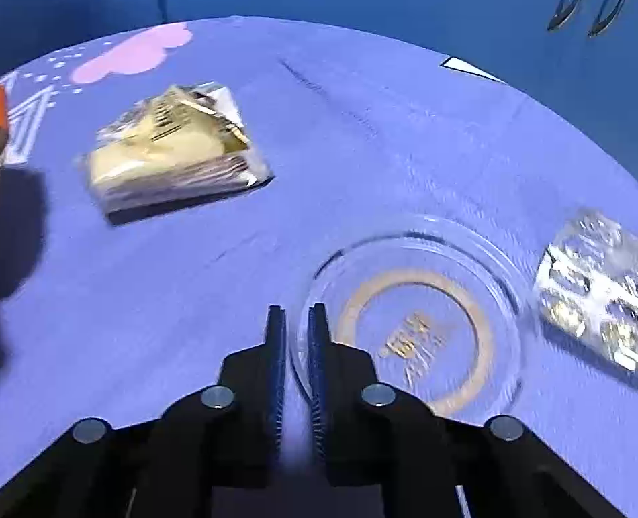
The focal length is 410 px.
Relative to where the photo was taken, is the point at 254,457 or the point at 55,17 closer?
the point at 254,457

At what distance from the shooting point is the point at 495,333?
14.3 cm

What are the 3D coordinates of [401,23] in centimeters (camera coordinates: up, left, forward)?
(18.9, -7.0, 29.1)

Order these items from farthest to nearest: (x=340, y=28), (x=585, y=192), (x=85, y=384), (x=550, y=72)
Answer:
(x=550, y=72) → (x=340, y=28) → (x=585, y=192) → (x=85, y=384)

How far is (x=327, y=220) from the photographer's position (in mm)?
164

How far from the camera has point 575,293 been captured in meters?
0.145

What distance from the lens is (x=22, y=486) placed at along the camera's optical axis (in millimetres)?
50

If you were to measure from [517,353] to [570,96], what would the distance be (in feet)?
1.219

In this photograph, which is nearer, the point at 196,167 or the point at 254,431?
the point at 254,431

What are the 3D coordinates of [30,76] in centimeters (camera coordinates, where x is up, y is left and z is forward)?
(11.6, 19.1, 20.4)

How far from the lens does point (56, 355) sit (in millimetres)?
124

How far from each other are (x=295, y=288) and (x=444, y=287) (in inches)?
2.21

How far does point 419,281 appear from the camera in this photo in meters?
0.152

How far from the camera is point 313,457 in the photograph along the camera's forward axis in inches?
4.66

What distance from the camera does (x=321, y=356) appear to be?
0.334 feet

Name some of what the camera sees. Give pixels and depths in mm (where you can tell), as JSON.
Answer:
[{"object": "yellowish crumpled wrapper", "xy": [175, 153], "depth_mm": 145}, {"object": "clear crinkled packet", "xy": [605, 287]}, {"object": "clear round plastic lid", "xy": [414, 334]}]

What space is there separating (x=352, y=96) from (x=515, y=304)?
0.437ft

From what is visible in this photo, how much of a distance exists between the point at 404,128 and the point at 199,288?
0.411 feet
